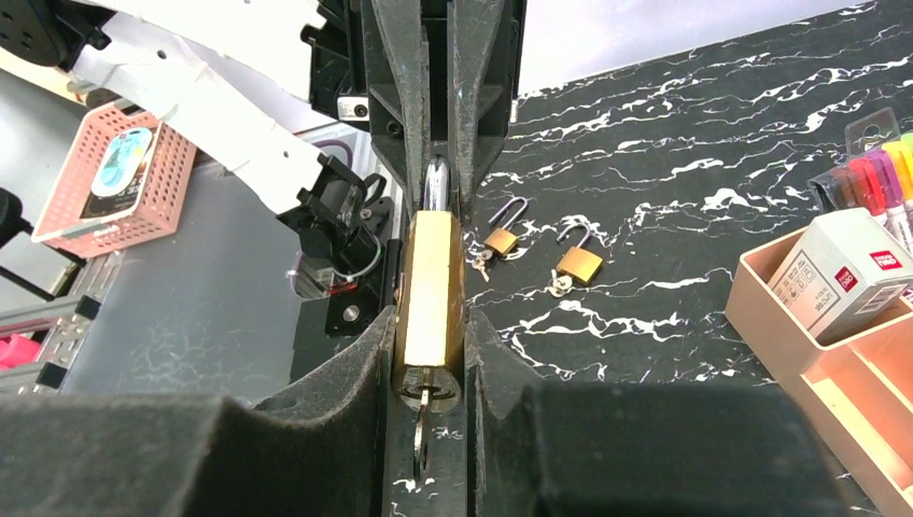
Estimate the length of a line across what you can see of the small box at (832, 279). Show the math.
Physical size ≈ 7.7 cm
Edges: (795, 316), (885, 230)
Apparent size = sqrt((885 - 795)^2 + (316 - 230)^2) = 124 px
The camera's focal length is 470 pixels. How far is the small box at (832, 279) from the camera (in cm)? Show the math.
Depth = focal length * physical size / apparent size = 470 * 7.7 / 124 = 29.2 cm
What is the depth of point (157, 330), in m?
0.641
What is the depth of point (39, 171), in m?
1.956
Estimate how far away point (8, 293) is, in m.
1.716
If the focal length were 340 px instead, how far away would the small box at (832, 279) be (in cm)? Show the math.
Depth = focal length * physical size / apparent size = 340 * 7.7 / 124 = 21.1 cm
